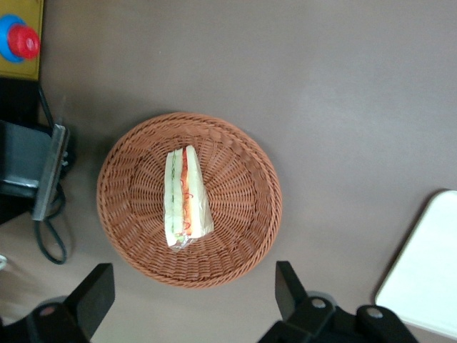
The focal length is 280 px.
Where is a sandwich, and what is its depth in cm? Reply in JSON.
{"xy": [186, 196], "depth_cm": 39.5}
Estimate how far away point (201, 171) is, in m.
0.461
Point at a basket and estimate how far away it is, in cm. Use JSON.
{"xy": [242, 215], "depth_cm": 48.3}
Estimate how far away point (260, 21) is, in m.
0.413
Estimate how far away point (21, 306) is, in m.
0.562
